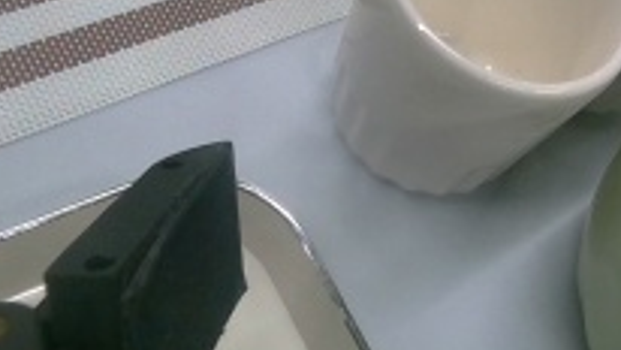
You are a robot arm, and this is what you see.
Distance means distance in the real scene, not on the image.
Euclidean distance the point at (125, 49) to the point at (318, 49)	55 millimetres.
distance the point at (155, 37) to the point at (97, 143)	36 millimetres.
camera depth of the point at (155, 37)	195 millimetres.
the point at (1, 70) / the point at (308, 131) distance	83 millimetres.
